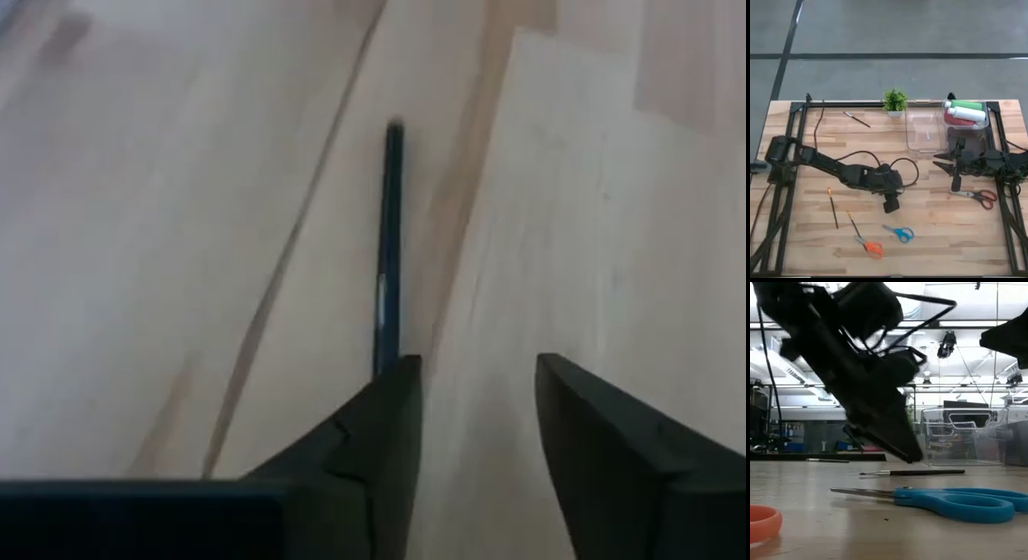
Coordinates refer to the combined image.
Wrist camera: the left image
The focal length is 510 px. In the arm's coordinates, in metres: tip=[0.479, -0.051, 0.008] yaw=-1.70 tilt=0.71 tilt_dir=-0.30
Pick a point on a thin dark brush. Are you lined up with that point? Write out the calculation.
Thin dark brush: at (387, 256)
Spot straight below the gripper: (466, 386)
Error right in the picture ≈ -0.021 m
Error up in the picture ≈ 0.034 m
Picture right, in the arm's axes = (cos(yaw), sin(yaw)) = (cos(-1.70), sin(-1.70)) = (-0.129, -0.992)
Picture up, in the arm's axes = (-sin(yaw), cos(yaw)) = (0.992, -0.129)
Move = error right * picture right + error up * picture up = -0.021 * (-0.129, -0.992) + 0.034 * (0.992, -0.129) = (0.036, 0.016) m
Target = tip + move = (0.479, -0.051) + (0.036, 0.016) = (0.515, -0.035) m
Length of the move = sqrt(0.036^2 + 0.016^2) = 0.039 m
Lined up (within 0.02 m)? 0.039 >= 0.02, so no
